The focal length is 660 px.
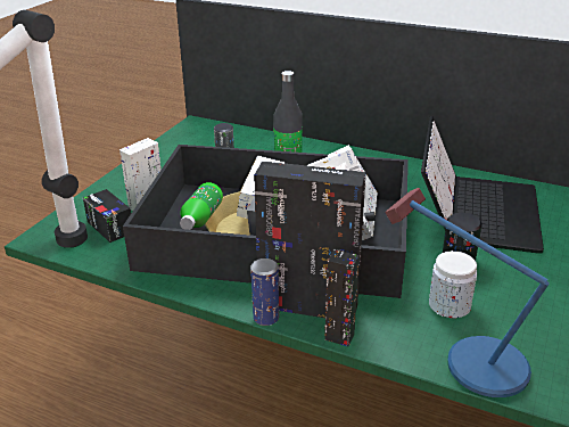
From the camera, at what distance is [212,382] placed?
2295 millimetres

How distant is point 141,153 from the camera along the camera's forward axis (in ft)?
5.29

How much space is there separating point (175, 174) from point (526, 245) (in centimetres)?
87.7

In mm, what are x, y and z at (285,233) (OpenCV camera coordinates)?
(1, 39, 1252)

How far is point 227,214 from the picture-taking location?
165.2 cm

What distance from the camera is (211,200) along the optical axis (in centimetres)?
151.4

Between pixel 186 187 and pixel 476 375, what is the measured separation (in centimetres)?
92.9

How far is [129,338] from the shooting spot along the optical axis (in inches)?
97.64

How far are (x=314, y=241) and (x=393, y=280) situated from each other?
0.23 m

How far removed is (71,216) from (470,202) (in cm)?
98.5

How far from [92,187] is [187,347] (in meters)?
0.87

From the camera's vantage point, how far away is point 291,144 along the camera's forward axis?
1743 millimetres

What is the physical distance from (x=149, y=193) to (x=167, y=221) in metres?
0.13

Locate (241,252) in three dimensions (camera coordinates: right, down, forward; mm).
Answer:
(-91, 82, 1396)

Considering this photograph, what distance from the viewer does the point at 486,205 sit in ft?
5.49

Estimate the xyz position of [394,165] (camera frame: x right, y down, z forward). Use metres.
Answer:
(0.276, -0.120, 1.664)

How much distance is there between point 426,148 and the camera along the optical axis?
1.58 m

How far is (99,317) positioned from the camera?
2584mm
